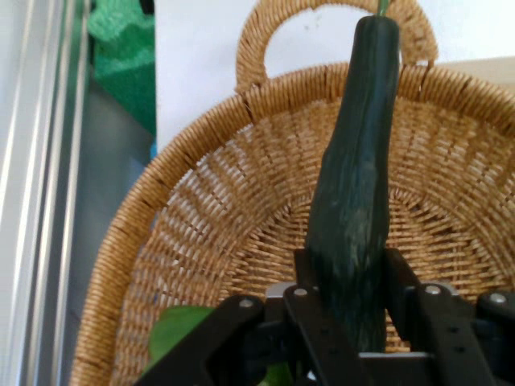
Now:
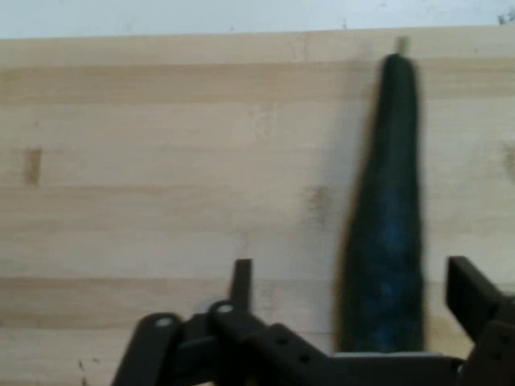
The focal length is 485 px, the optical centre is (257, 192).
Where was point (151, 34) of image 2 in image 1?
out of view
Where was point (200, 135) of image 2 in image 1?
out of view
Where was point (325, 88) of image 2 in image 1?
out of view
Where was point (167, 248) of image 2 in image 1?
out of view
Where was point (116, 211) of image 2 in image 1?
out of view
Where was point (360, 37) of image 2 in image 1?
out of view
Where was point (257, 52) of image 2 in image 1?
out of view
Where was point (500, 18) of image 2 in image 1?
out of view
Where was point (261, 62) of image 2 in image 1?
out of view
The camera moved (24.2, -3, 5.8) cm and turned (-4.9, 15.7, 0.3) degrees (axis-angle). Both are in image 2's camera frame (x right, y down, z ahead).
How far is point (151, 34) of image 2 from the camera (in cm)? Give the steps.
Match in image 1: out of view, so can't triangulate
Estimated depth ≈ 30.6 cm
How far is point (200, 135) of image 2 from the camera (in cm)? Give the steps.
Match in image 1: out of view, so can't triangulate
Estimated depth ≈ 27.2 cm
